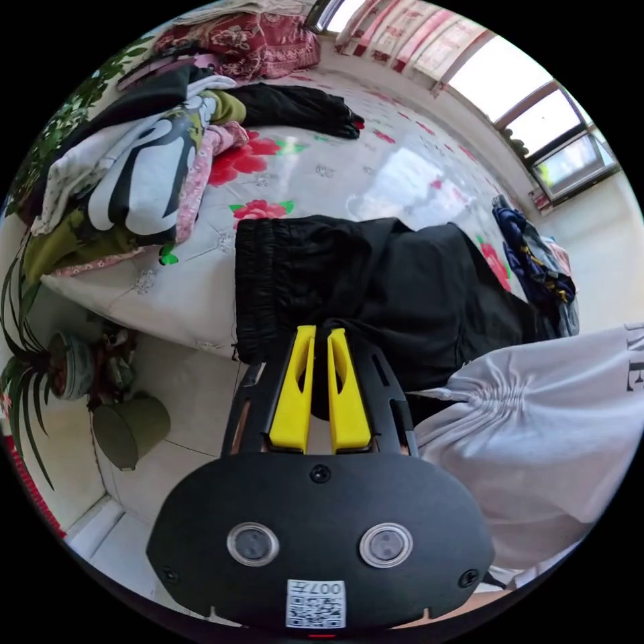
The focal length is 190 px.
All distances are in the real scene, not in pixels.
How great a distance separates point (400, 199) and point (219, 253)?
35.5cm

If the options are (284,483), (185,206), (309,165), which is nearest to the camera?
(284,483)

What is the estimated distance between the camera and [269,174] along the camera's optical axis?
236mm

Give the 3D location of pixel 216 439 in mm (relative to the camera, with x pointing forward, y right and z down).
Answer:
(757, -550, 563)

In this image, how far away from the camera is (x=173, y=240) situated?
0.443ft

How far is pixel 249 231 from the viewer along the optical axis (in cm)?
16.4

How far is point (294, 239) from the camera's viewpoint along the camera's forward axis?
173 mm

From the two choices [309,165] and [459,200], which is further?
[459,200]

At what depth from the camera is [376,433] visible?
2.45 inches

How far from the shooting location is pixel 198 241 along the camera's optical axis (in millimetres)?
185

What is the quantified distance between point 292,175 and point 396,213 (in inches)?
7.83

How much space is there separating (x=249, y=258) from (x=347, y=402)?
15.3 cm

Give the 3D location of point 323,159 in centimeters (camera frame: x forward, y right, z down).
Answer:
(27.8, -0.5, -32.4)

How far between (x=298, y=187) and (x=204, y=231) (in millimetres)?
159

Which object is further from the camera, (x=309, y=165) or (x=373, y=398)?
(x=309, y=165)

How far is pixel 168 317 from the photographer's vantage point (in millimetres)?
171

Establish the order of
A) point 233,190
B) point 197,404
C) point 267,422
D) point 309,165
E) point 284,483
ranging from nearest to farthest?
point 284,483, point 267,422, point 233,190, point 309,165, point 197,404

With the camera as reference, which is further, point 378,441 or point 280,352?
point 280,352

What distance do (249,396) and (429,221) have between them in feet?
1.471

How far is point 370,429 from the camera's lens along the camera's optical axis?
0.212ft

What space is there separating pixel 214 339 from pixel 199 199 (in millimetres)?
177

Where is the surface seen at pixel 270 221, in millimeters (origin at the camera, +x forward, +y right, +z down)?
(172, -57, -110)

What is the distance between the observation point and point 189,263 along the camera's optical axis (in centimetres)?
17.7
